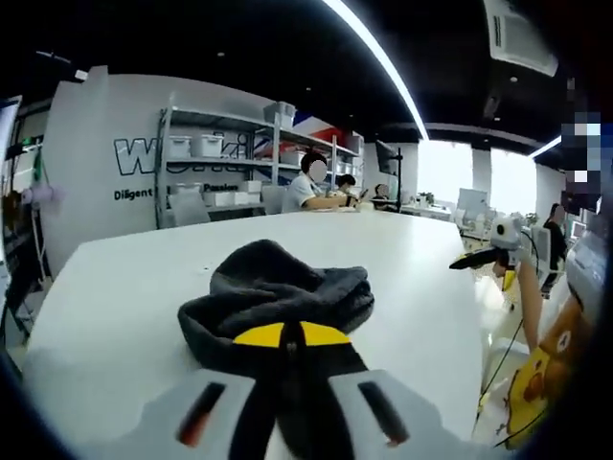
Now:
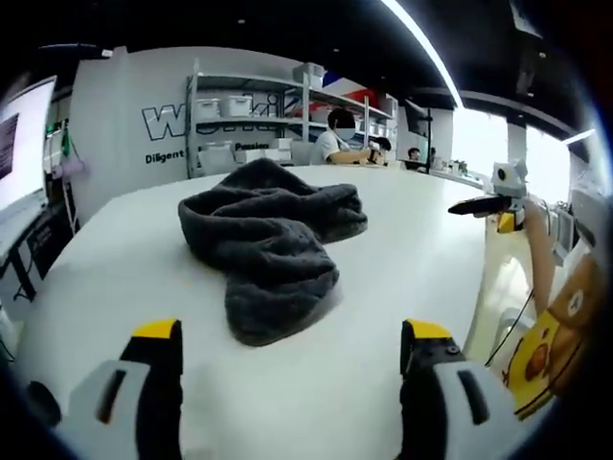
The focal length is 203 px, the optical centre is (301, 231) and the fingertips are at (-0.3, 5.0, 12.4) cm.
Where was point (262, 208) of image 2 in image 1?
[281, 317]
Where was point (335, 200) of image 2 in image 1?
[350, 291]
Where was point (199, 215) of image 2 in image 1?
[207, 329]
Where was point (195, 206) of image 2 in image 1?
[200, 314]
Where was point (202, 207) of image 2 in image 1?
[207, 315]
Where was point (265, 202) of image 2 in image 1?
[285, 310]
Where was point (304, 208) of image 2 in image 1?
[323, 309]
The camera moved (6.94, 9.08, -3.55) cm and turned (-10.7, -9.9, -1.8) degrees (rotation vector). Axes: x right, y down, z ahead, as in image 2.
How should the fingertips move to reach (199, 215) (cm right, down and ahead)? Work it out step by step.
Same point in image 1: (207, 329)
Lens distortion: too large to triangulate
Depth by eye ~ 24.4 cm
Right of the camera ~ -13.4 cm
Down from the camera ~ -2.2 cm
From the fingertips = (right, down, depth) - fingertips = (-13.4, -2.2, 24.4) - (-0.3, 5.0, 12.4) = (-13.1, -7.2, 12.0) cm
Between the fingers? no
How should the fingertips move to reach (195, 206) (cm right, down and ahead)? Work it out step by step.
Same point in image 1: (200, 314)
Lens distortion: too large to triangulate
Depth by eye ~ 27.7 cm
Right of the camera ~ -16.0 cm
Down from the camera ~ -3.8 cm
From the fingertips = (right, down, depth) - fingertips = (-16.0, -3.8, 27.7) - (-0.3, 5.0, 12.4) = (-15.7, -8.8, 15.3) cm
Between the fingers? no
